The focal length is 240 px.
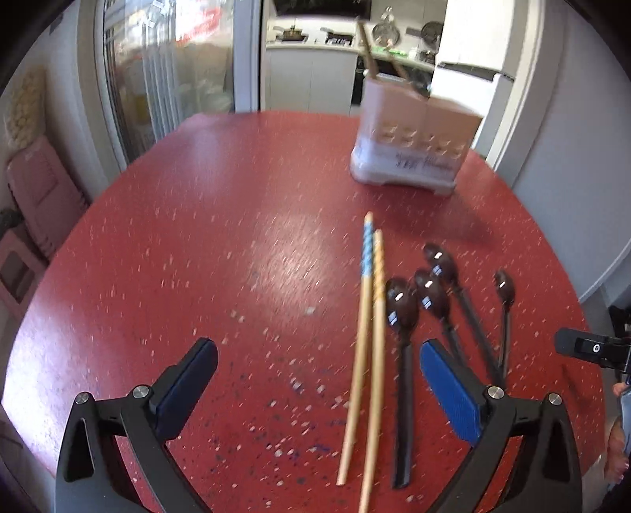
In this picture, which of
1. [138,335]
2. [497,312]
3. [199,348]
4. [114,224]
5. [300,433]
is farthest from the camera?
[114,224]

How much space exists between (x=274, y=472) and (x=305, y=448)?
0.085 feet

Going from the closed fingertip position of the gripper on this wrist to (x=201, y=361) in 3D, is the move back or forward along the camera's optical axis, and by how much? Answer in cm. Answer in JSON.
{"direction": "back", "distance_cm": 4.0}

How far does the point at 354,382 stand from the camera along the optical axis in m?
0.14

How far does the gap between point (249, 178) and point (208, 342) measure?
241 mm

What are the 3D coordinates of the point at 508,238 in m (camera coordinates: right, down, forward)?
(0.268, -0.045, 0.266)

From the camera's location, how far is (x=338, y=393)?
14.2cm

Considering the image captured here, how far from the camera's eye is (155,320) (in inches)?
6.29

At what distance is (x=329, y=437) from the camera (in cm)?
12.4

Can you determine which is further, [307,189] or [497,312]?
[307,189]

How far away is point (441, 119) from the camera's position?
0.20m

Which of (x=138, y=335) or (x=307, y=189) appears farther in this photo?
(x=307, y=189)

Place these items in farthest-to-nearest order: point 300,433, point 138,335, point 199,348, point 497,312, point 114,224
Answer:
point 114,224 > point 497,312 > point 138,335 > point 300,433 > point 199,348

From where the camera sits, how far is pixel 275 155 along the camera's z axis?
0.33 meters

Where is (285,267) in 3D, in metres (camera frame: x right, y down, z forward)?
(-0.028, -0.002, 0.203)

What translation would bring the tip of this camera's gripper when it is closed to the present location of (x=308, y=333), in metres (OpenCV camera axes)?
(-0.007, 0.010, 0.037)

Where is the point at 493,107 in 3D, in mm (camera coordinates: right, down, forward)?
(482, -446, 425)

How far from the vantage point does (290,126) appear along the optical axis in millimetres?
427

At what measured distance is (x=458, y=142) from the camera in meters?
0.22

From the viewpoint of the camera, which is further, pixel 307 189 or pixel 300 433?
pixel 307 189

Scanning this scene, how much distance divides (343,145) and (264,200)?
208 mm

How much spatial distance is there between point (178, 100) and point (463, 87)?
1.02 metres

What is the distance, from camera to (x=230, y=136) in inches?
15.18

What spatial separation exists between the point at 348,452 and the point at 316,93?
2.12m

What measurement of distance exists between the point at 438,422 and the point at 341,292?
12.5cm

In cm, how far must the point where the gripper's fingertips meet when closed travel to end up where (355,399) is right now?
5.3

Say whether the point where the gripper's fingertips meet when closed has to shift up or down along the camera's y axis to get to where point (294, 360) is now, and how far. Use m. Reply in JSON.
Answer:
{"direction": "down", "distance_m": 0.026}
